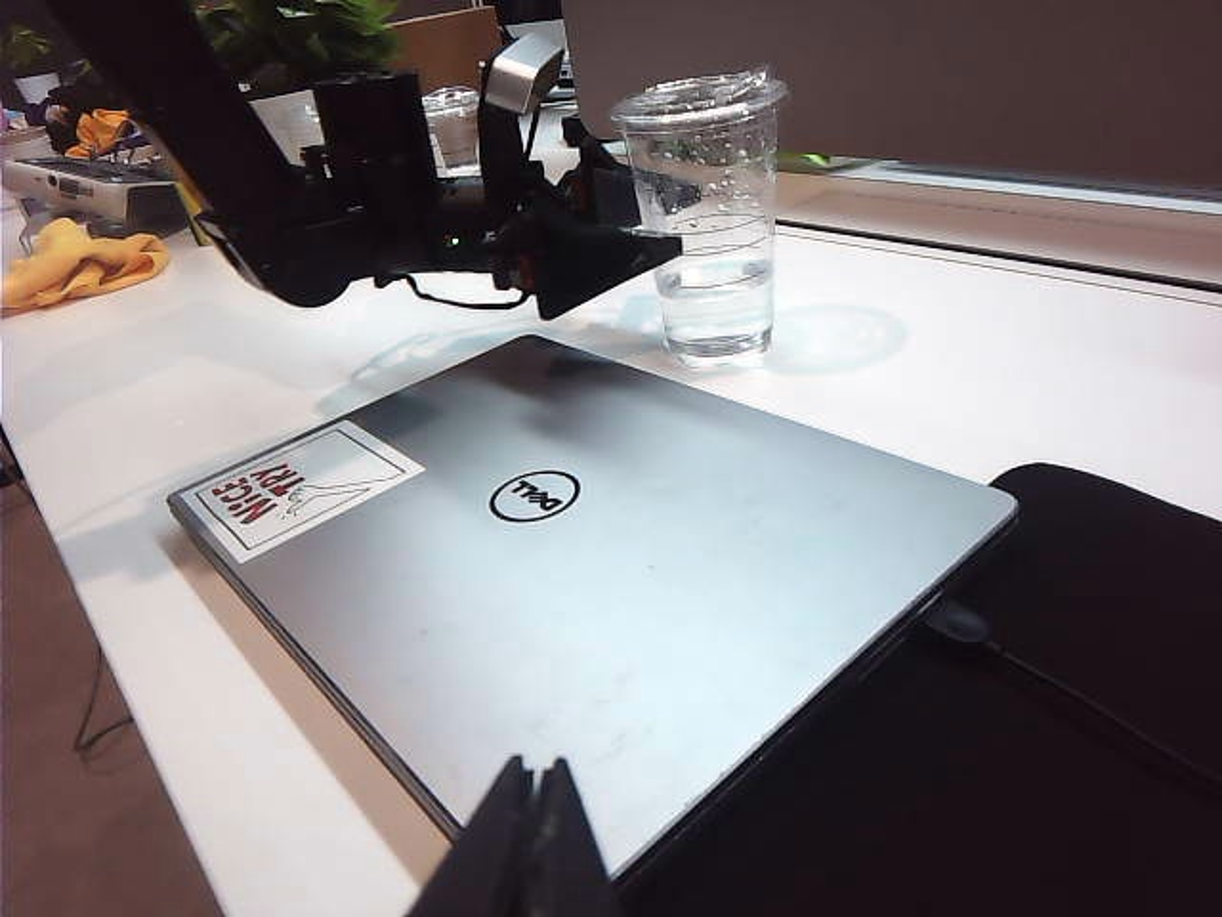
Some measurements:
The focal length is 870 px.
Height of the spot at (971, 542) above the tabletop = 0.9 inches
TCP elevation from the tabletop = 5.6 inches
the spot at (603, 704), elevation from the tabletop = 0.9 inches
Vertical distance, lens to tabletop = 8.7 inches
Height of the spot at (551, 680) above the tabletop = 0.8 inches
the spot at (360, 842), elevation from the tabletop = 0.0 inches
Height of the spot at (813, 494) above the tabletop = 0.9 inches
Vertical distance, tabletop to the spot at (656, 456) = 0.9 inches
